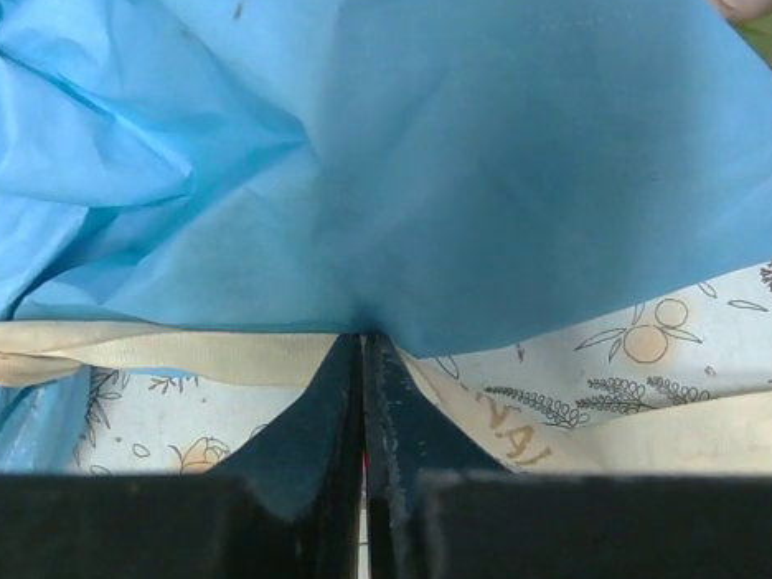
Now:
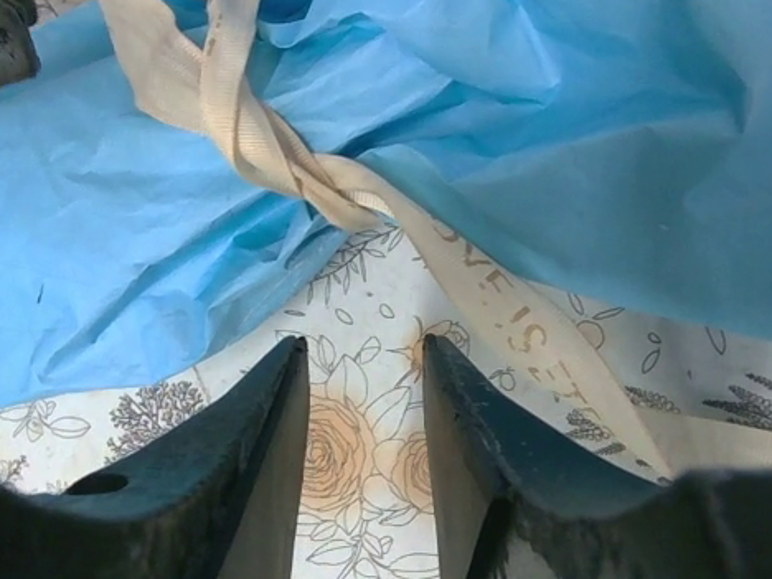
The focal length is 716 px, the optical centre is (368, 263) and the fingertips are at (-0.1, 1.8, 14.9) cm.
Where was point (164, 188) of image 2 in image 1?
out of view
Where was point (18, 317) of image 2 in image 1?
out of view
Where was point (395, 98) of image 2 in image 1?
[39, 244]
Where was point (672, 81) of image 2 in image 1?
[264, 135]
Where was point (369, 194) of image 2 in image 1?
[41, 345]
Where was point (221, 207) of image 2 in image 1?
out of view
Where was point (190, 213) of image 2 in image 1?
out of view
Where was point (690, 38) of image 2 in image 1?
[246, 93]
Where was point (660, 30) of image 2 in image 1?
[232, 94]
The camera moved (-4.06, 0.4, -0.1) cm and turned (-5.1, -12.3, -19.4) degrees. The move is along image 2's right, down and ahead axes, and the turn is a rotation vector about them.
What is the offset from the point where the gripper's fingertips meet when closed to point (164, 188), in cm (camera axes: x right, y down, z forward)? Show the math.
In image 1: out of view, so can't triangulate
Depth ≈ 19.8 cm
Right of the camera = (x − centre x) × depth ÷ focal length = (164 − 368) × 19.8 ÷ 716 = -5.6 cm
Down from the camera = (y − centre y) × depth ÷ focal length = (188 − 263) × 19.8 ÷ 716 = -2.1 cm
From the fingertips = (right, down, depth) − fingertips = (-5.6, -2.1, 19.8) − (-0.1, 1.8, 14.9) = (-5.5, -3.9, 4.9) cm
Between the fingers? no
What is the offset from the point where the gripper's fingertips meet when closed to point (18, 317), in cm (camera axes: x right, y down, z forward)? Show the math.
In image 1: out of view, so can't triangulate
Depth ≈ 23.1 cm
Right of the camera = (x − centre x) × depth ÷ focal length = (18 − 368) × 23.1 ÷ 716 = -11.3 cm
Down from the camera = (y − centre y) × depth ÷ focal length = (317 − 263) × 23.1 ÷ 716 = 1.7 cm
From the fingertips = (right, down, depth) − fingertips = (-11.3, 1.7, 23.1) − (-0.1, 1.8, 14.9) = (-11.2, -0.1, 8.2) cm
Between the fingers? no
